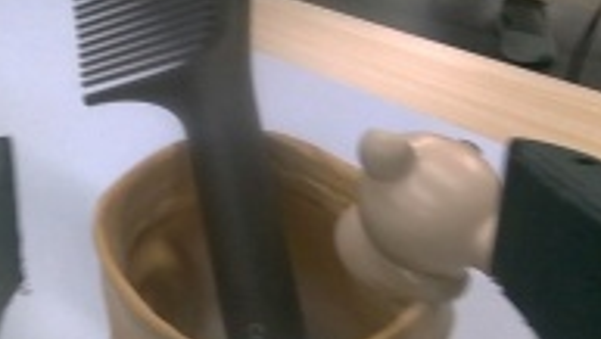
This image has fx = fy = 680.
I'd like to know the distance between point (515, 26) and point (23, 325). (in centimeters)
166.3
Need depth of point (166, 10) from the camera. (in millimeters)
162
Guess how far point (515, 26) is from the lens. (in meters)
1.714
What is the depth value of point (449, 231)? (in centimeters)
12.3
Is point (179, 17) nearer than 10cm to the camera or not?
Nope
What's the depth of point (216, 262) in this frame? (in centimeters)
15.9
